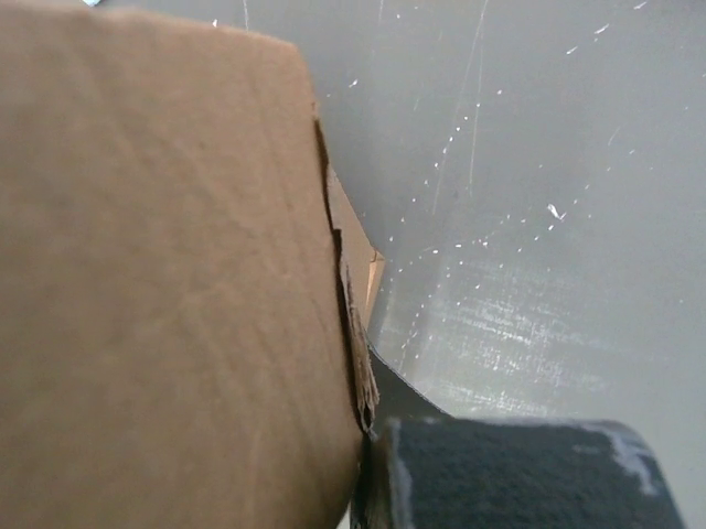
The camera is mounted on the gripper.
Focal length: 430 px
1. how far away is pixel x=503, y=320 from the camera in this shot
Maybe 28.9 cm.
2. Estimate the distance between the camera and pixel x=585, y=250.
28.2 cm.
3. pixel x=531, y=301 further than 54 cm from cam
Reply YES or NO.
NO
4. What is the distance between pixel x=579, y=17 and pixel x=439, y=317, measured point to point?
Approximately 21.9 cm.
5. Next, the distance between pixel x=531, y=301 and pixel x=430, y=50.
18.3 cm
